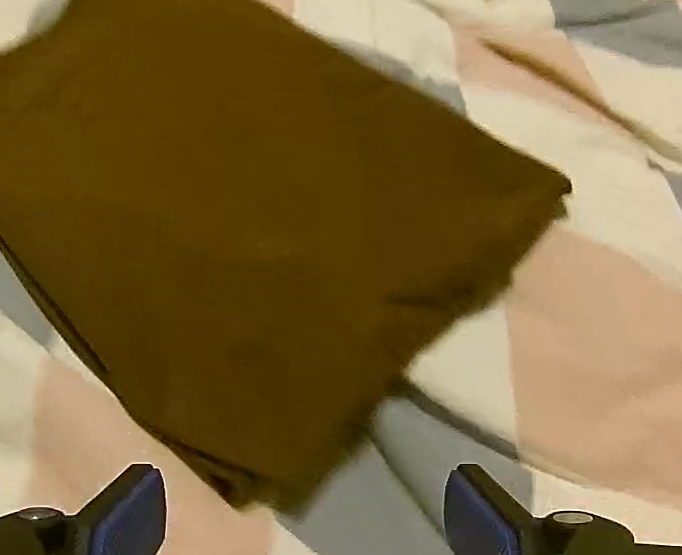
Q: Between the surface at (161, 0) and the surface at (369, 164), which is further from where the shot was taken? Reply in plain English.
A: It's the surface at (161, 0).
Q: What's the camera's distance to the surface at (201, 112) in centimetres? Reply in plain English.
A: I'd estimate 45.1cm.
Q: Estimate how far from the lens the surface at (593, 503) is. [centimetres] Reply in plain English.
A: 31.5cm or so.
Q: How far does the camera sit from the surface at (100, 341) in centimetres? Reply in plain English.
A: 35.2cm or so.
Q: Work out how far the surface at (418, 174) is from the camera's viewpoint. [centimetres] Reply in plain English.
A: It's roughly 40.7cm from the lens.
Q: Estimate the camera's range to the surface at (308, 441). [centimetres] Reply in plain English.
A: The depth is 31.8cm.
